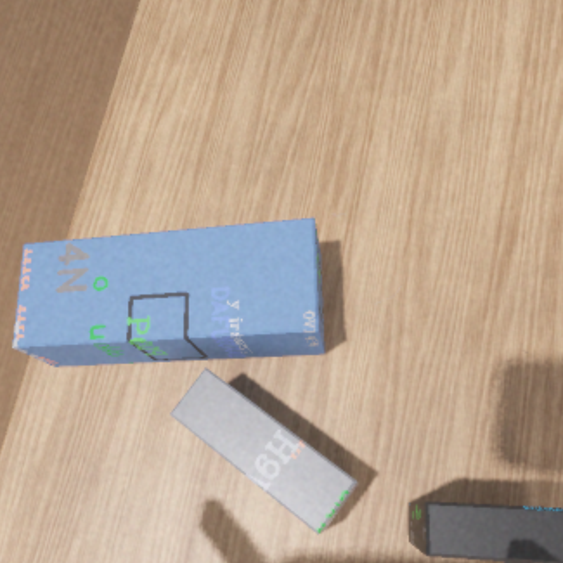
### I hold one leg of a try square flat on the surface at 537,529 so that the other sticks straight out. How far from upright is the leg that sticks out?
0°

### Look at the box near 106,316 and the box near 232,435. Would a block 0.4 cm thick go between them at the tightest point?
yep

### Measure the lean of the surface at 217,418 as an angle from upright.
90°

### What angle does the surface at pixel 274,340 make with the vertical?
1°

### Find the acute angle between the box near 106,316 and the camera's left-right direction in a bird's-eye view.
1°

